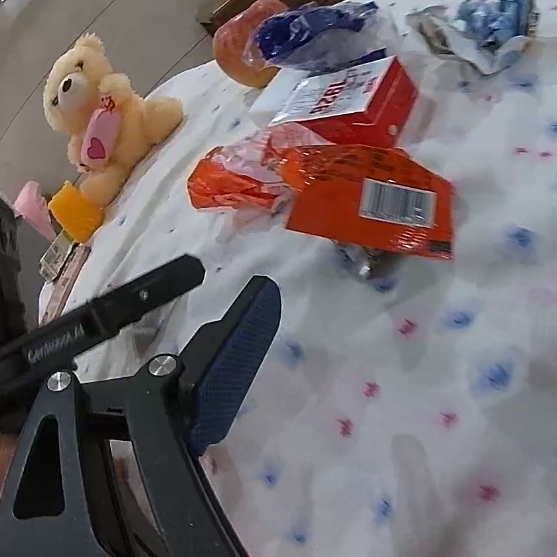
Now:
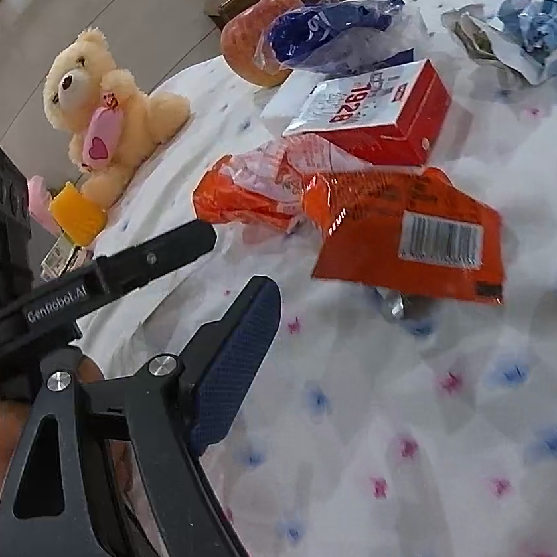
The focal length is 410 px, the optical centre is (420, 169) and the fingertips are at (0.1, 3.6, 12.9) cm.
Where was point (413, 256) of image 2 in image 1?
[372, 215]
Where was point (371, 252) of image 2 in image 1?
[335, 211]
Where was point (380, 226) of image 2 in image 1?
[344, 189]
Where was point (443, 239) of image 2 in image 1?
[399, 202]
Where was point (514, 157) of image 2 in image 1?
[468, 138]
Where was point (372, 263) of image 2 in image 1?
[337, 220]
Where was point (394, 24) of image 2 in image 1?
[367, 26]
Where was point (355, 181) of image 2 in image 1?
[325, 152]
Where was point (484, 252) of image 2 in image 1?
[436, 214]
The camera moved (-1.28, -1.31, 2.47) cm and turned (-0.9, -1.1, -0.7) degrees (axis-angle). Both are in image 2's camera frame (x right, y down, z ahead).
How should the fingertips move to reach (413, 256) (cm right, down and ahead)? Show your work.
Same point in image 1: (372, 215)
Lens distortion: small
With the camera's turn undone = (372, 215) rotated by (0.9, 1.1, 0.7) degrees = (380, 208)
Shift in y = 208 - 256 = -48 px
Pixels from centre = 208 - 169 = 39 px
Depth = (focal length × move down - pixels from centre × move ahead) / shift = (410 × (-1.31) - 39 × 2.47) / (-48) = (-537.1 - 96.33) / (-48) = -633.43 / (-48) = 13.2 cm
Right of the camera = (x - centre x) × depth / focal length = (413 - 420) × 13.2 / 410 = -0.2 cm
Down from the camera = (y - centre y) × depth / focal length = (256 - 169) × 13.2 / 410 = 2.8 cm
From the fingertips = (right, down, depth) - fingertips = (-0.2, 2.8, 13.2) - (0.1, 3.6, 12.9) = (-0.3, -0.8, 0.3) cm
Is that point where the fingertips would close? yes
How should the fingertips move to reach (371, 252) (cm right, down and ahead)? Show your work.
Same point in image 1: (335, 211)
Lens distortion: small
With the camera's turn undone = (335, 211) rotated by (0.9, 1.1, 0.7) degrees = (343, 203)
Shift in y = 203 - 252 = -49 px
Pixels from centre = 203 - 169 = 34 px
Depth = (focal length × move down - pixels from centre × move ahead) / shift = (410 × (-1.31) - 34 × 2.47) / (-49) = (-537.1 - 83.98) / (-49) = -621.08 / (-49) = 12.7 cm
Right of the camera = (x - centre x) × depth / focal length = (371 - 420) × 12.7 / 410 = -1.5 cm
Down from the camera = (y - centre y) × depth / focal length = (252 - 169) × 12.7 / 410 = 2.6 cm
From the fingertips = (right, down, depth) - fingertips = (-1.5, 2.6, 12.7) - (0.1, 3.6, 12.9) = (-1.6, -1.0, -0.2) cm
Is that point where the fingertips would close? maybe
